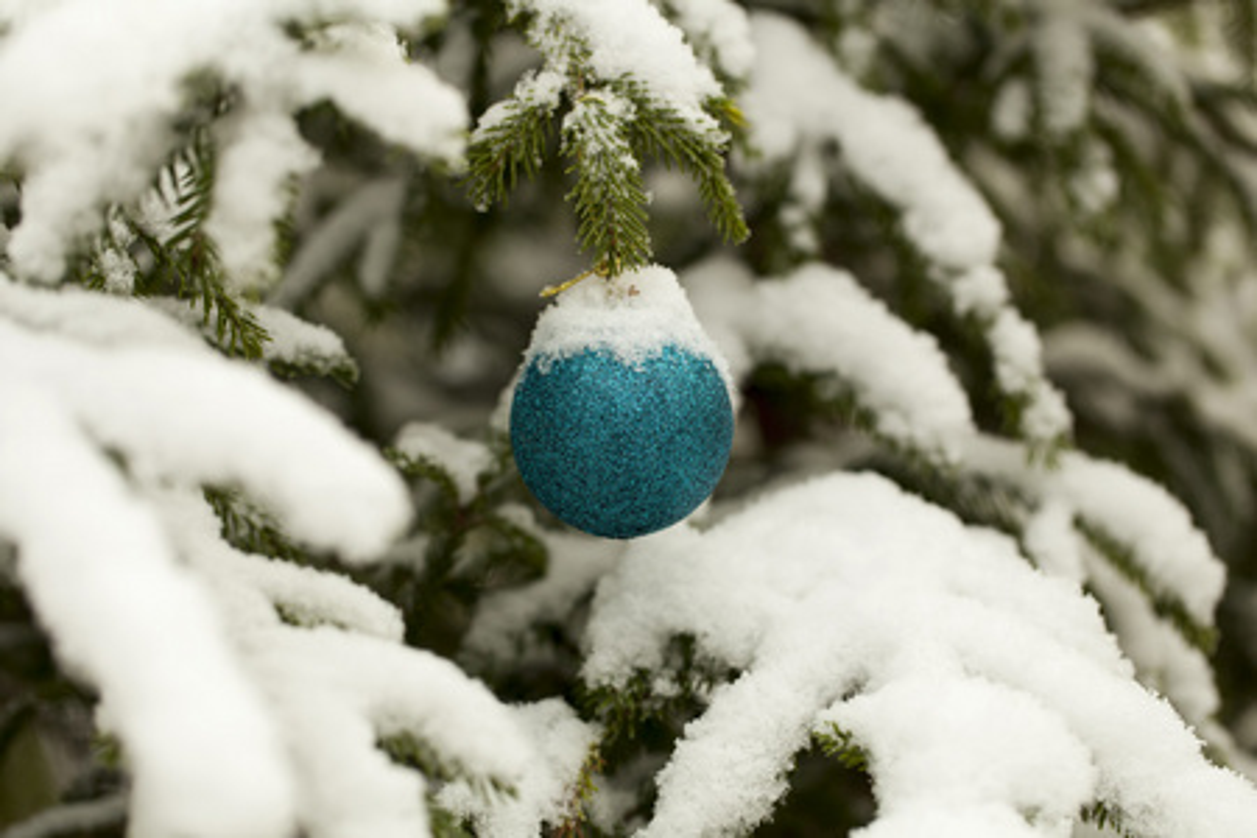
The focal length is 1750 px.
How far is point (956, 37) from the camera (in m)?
0.893
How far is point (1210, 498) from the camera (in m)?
0.889
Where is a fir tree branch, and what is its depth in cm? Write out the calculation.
Position in the image: (199, 252)
Edge pixels: (174, 157), (227, 353)
Span in the image = √((227 − 174)² + (353 − 157)²) = 203 px
Actual span ≈ 5.4 cm
Depth = focal length × actual span / span in the image = 1750 × 5.4 / 203 = 46.6 cm
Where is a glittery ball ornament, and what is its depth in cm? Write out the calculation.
Position in the image: (621, 406)
Edge pixels: (618, 537), (627, 275)
Span in the image = √((627 − 618)² + (537 − 275)²) = 262 px
Actual span ≈ 7.4 cm
Depth = focal length × actual span / span in the image = 1750 × 7.4 / 262 = 49.4 cm
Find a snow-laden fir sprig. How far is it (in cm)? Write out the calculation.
Position in the image: (912, 194)
Edge pixels: (755, 15), (1068, 428)
Span in the image = √((1068 − 755)² + (428 − 15)²) = 518 px
Actual span ≈ 19.7 cm
Depth = focal length × actual span / span in the image = 1750 × 19.7 / 518 = 66.6 cm
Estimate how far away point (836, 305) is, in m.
0.647
